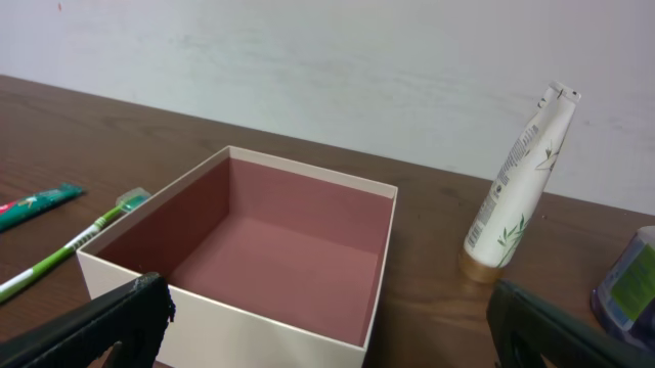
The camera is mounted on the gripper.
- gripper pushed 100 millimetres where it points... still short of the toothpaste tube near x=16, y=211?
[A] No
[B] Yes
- [B]
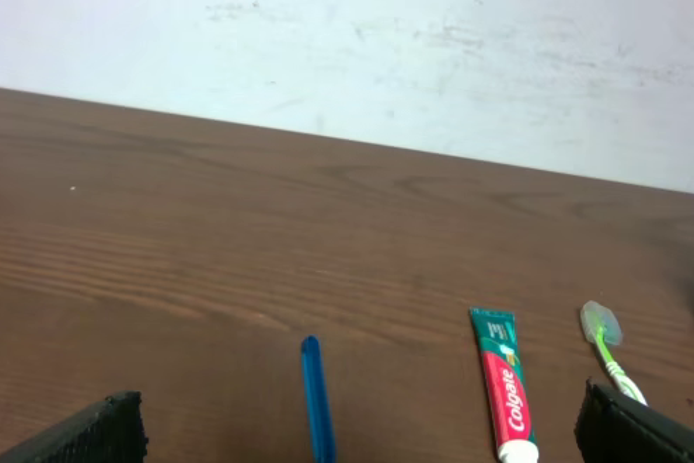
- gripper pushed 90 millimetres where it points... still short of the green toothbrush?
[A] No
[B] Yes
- [B]
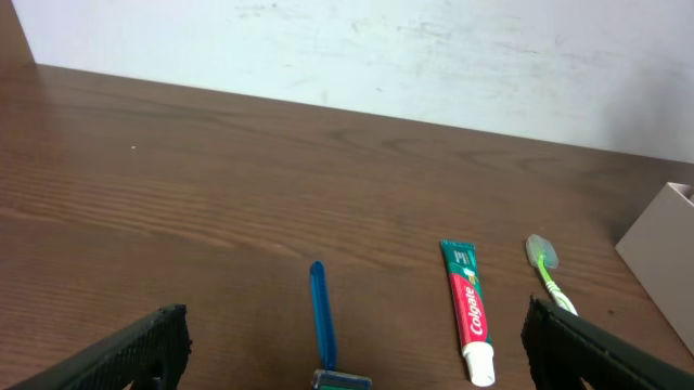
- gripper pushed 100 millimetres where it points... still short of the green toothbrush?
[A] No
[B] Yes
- [B]
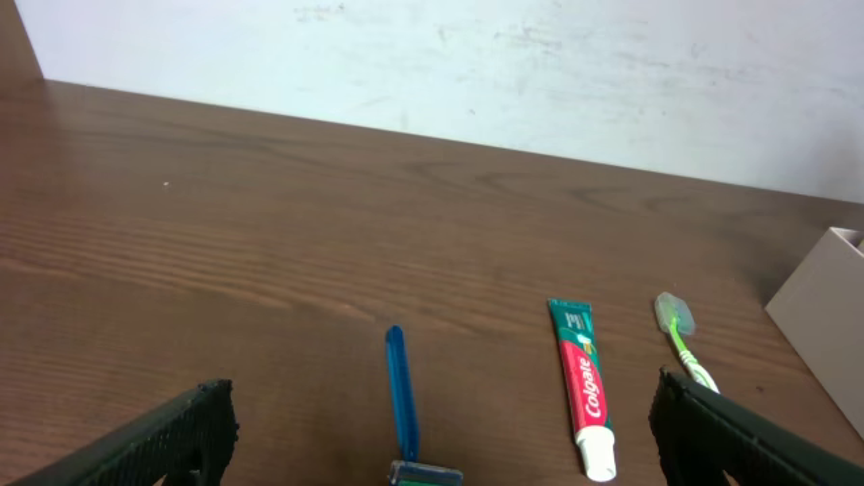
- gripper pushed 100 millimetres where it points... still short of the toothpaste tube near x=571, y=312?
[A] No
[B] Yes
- [B]
